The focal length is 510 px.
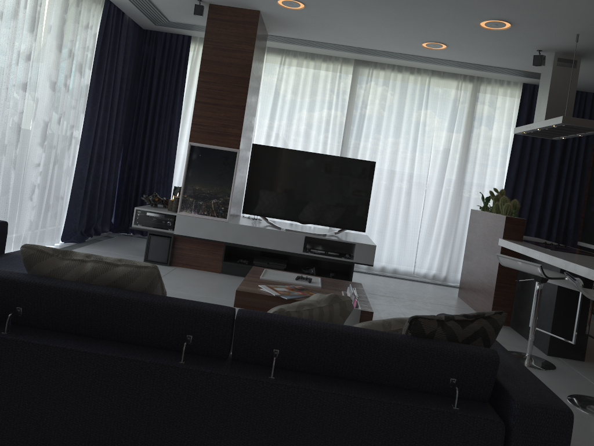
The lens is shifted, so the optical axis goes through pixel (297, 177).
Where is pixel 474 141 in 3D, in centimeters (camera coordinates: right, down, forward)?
(218, -43, 631)

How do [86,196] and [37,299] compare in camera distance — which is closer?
[37,299]

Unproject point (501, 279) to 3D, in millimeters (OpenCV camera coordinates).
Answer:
(1815, 903, 4549)

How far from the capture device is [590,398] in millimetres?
2983

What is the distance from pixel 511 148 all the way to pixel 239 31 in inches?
142

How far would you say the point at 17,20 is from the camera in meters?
3.87

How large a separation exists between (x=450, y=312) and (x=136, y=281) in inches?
148

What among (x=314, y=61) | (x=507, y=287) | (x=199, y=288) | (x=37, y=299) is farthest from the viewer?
(x=314, y=61)

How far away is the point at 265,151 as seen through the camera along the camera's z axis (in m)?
5.06

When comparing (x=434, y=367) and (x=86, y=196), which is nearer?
(x=434, y=367)

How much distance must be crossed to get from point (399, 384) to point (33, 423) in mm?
1112

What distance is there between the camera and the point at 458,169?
6322 millimetres

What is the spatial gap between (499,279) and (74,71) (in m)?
4.41

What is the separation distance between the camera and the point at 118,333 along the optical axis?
1.62 metres

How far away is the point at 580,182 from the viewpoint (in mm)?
6212

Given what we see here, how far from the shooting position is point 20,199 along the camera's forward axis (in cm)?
436

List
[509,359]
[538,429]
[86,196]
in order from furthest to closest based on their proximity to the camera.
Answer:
[86,196] → [509,359] → [538,429]

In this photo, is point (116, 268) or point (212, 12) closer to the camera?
point (116, 268)

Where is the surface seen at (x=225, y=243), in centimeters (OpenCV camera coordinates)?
(-68, 63, 487)

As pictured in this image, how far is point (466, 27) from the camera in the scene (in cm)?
449

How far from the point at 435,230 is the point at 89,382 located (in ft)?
17.6

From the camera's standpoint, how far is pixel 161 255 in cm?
490

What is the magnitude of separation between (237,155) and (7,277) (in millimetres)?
3352
